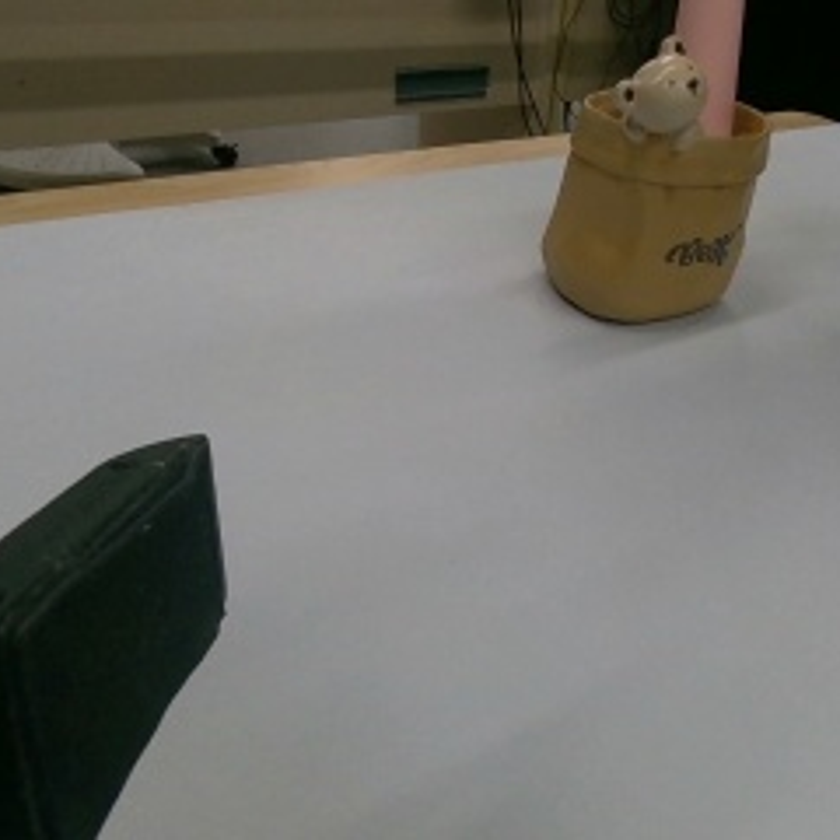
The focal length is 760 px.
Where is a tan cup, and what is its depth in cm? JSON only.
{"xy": [642, 239], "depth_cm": 29.4}
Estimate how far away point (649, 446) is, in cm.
25.4
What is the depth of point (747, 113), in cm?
31.3
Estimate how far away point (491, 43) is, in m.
1.535
